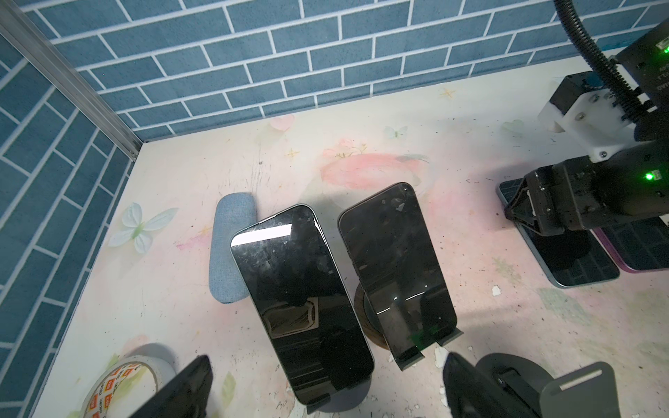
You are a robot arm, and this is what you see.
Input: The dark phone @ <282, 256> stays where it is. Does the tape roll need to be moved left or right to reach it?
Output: right
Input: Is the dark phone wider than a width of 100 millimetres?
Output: no
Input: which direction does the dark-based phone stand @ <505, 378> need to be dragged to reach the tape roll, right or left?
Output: left
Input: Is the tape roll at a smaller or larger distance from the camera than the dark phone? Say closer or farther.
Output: farther
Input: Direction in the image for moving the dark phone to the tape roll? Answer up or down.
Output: down
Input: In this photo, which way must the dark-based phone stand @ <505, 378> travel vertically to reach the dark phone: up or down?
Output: up
